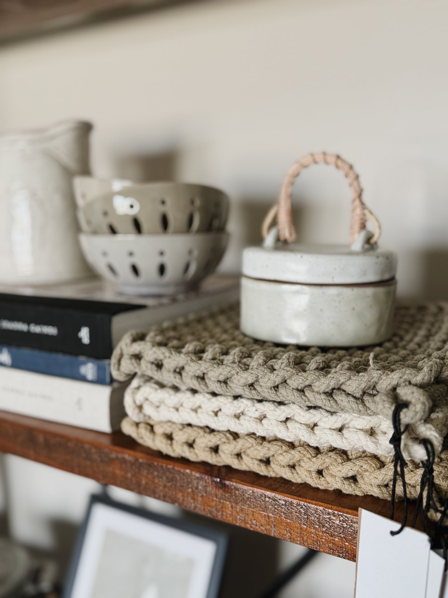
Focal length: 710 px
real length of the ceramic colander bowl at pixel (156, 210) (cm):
13
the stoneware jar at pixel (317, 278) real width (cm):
11
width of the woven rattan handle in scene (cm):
8
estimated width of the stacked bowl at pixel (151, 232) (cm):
13
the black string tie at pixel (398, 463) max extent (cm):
8
